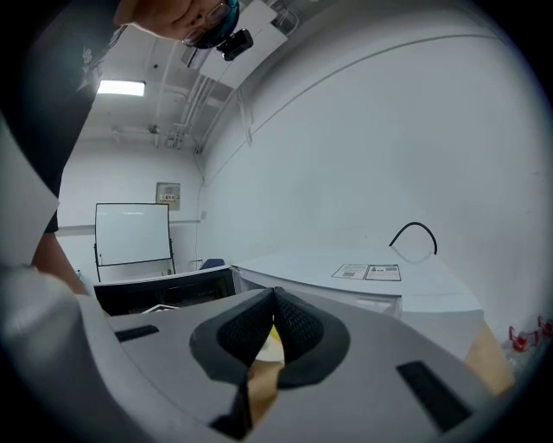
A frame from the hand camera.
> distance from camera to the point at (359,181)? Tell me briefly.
Estimated at 21.2in.
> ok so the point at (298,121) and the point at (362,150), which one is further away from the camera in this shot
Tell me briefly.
The point at (298,121) sits farther back.
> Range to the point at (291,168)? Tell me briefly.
About 32.2in.
